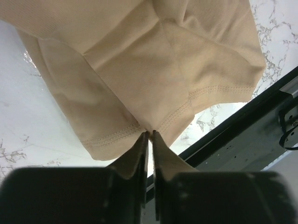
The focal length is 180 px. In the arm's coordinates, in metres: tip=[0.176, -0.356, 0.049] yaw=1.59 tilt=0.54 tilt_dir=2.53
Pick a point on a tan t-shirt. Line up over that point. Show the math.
Tan t-shirt: pixel (154, 79)
Where the gripper would land: (136, 115)
Gap right in the picture ≈ 0.008 m
Gap up in the picture ≈ 0.043 m
Picture right, in the arm's axes = (cos(yaw), sin(yaw)) = (cos(1.59), sin(1.59)) = (-0.019, 1.000)
Picture up, in the arm's axes = (-sin(yaw), cos(yaw)) = (-1.000, -0.019)
Move = gap right × picture right + gap up × picture up = 0.008 × (-0.019, 1.000) + 0.043 × (-1.000, -0.019) = (-0.043, 0.007) m
Target = tip + move = (0.176, -0.356) + (-0.043, 0.007) = (0.133, -0.349) m
Length of the move = √((-0.043)² + 0.007²) = 0.044 m
Already lined up (within 0.02 m)? 0.044 ≥ 0.02, so no
